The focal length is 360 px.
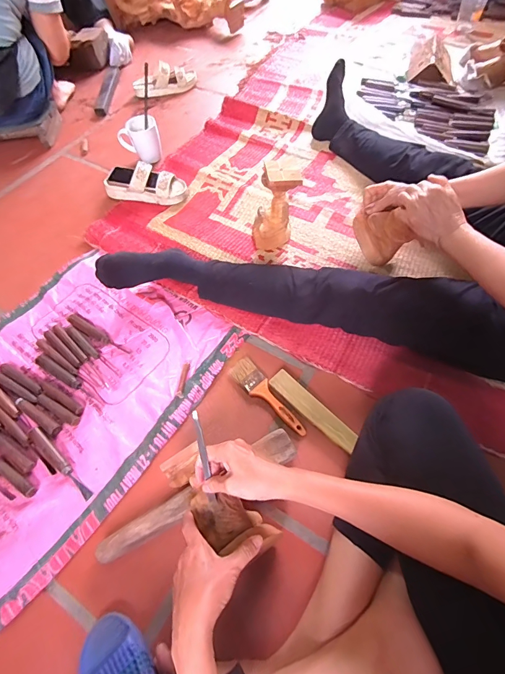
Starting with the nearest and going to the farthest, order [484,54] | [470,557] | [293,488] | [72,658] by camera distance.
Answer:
[470,557], [293,488], [72,658], [484,54]

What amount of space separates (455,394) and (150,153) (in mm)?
1007

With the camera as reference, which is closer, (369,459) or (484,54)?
(369,459)

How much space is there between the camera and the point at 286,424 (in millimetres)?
632

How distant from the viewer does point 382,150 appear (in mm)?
910

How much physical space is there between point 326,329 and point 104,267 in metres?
0.453

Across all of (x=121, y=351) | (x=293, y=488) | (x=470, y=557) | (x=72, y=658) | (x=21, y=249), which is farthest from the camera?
(x=21, y=249)

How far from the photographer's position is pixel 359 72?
1.222 m

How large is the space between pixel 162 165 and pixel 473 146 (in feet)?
2.837

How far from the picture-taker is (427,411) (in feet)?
1.634

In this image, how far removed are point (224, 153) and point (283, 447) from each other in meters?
0.892

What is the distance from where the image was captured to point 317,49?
1346 mm

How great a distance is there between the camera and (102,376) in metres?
0.709

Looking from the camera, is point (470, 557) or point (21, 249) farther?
point (21, 249)

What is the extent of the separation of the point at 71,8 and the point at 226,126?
1125 mm

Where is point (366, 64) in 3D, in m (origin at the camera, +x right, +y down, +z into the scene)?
(0.389, -0.934, 1.231)

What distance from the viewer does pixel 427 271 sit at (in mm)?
798

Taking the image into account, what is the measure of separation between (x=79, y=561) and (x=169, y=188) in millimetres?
838

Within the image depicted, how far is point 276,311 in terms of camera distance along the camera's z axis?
73.6cm

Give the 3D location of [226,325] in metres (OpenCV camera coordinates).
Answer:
(-0.055, -0.024, 0.746)

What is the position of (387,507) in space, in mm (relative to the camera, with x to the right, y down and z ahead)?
(156, 196, 413)

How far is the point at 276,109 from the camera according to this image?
1.173 metres

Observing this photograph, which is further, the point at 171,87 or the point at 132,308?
the point at 171,87
